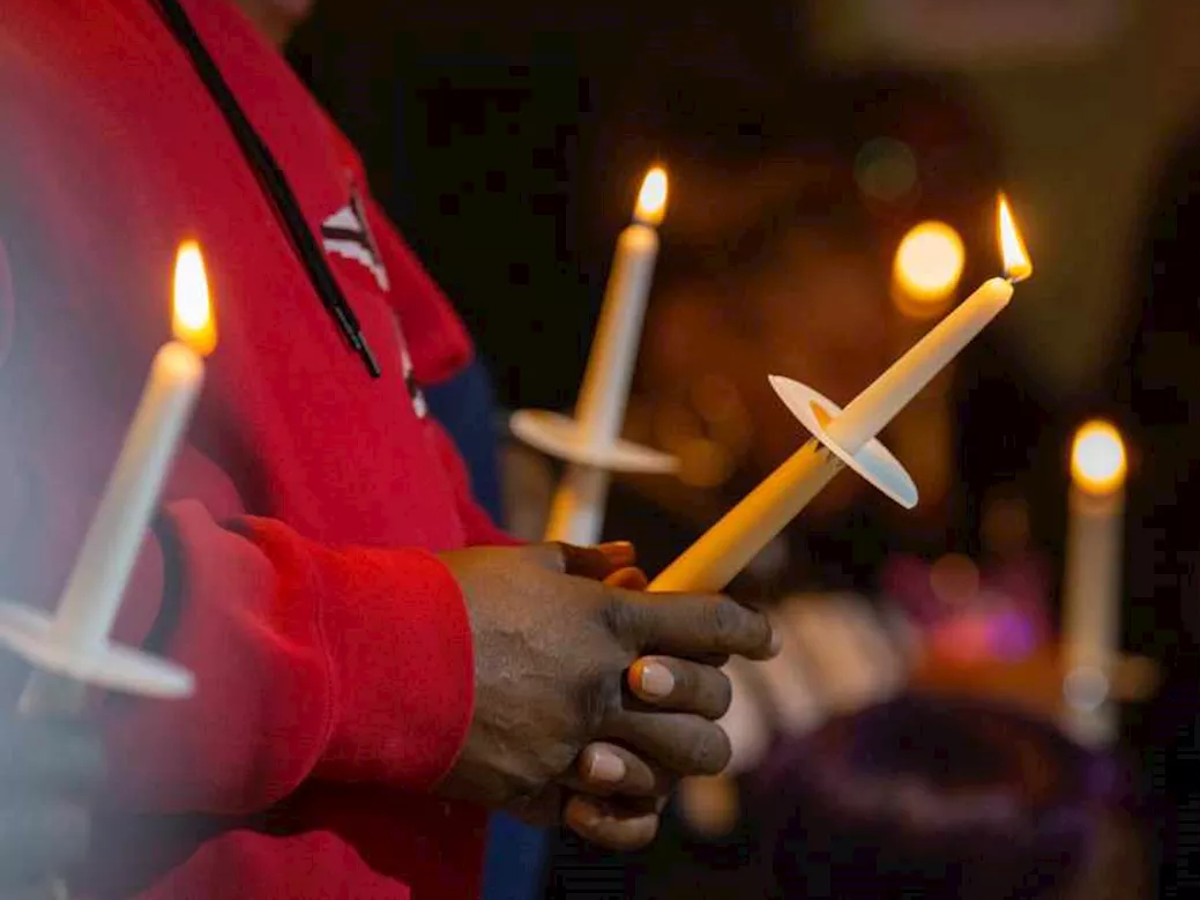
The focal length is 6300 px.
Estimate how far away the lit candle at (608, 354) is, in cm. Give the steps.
Endpoints: (665, 168), (572, 540)
Actual size ≈ 14.2 cm
Size in the image = √((665 - 572)² + (540 - 168)²) = 383 px
Depth = focal length · actual size / size in the image = 6300 · 14.2 / 383 = 233.6 cm
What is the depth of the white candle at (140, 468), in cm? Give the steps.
Endpoints: (193, 239), (160, 700)
Actual size ≈ 15.0 cm
Size in the image = √((193 - 160)² + (700 - 239)²) = 462 px
Depth = focal length · actual size / size in the image = 6300 · 15.0 / 462 = 204.5 cm
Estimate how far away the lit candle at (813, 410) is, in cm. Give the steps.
Endpoints: (1001, 194), (649, 590)
Actual size ≈ 18.6 cm
Size in the image = √((1001 - 649)² + (590 - 194)²) = 530 px
Depth = focal length · actual size / size in the image = 6300 · 18.6 / 530 = 221.1 cm
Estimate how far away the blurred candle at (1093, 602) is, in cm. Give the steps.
Endpoints: (1099, 419), (1087, 745)
Actual size ≈ 15.0 cm
Size in the image = √((1099 - 1087)² + (745 - 419)²) = 326 px
Depth = focal length · actual size / size in the image = 6300 · 15.0 / 326 = 289.9 cm
